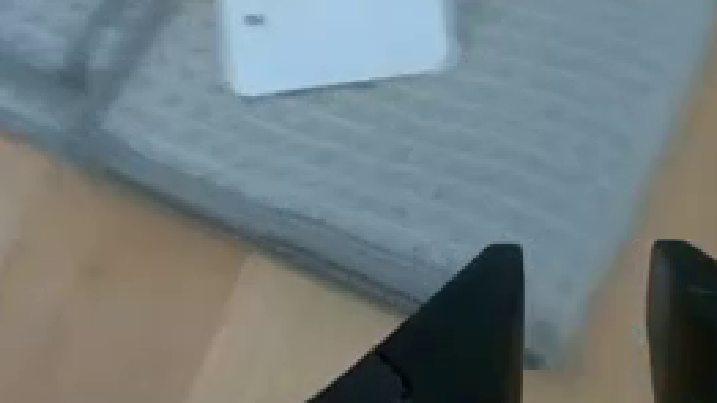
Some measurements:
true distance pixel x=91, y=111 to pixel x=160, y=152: 18 millimetres
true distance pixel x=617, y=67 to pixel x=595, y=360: 67 millimetres
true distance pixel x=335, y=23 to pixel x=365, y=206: 44 millimetres
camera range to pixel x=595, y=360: 183 millimetres
